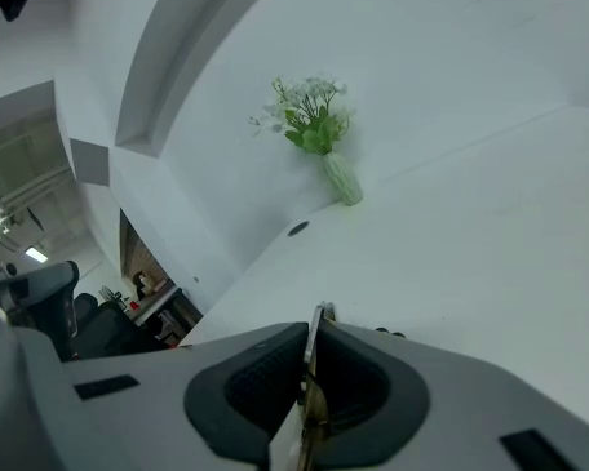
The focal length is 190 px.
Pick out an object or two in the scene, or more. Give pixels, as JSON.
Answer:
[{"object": "tabletop", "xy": [523, 234]}]

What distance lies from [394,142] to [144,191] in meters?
1.01

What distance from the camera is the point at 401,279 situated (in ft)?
0.57

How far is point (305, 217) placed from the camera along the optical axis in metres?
0.59

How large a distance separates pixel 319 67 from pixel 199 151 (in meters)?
0.54

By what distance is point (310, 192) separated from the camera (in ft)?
1.83

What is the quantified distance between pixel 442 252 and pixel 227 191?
718mm

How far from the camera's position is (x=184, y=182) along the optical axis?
2.773 feet

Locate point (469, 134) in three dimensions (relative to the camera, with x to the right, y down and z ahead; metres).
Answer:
(0.362, -0.210, 0.283)

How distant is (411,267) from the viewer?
0.17 m

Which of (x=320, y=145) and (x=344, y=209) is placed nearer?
(x=320, y=145)

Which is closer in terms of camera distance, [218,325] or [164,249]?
[218,325]

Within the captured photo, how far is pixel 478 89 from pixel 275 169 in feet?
1.80

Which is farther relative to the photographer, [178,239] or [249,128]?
[178,239]

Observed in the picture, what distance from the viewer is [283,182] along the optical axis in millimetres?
584

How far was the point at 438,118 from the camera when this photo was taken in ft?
0.99

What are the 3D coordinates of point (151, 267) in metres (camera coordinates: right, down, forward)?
(-1.753, 0.405, 2.144)

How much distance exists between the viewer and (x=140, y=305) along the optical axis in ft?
4.51
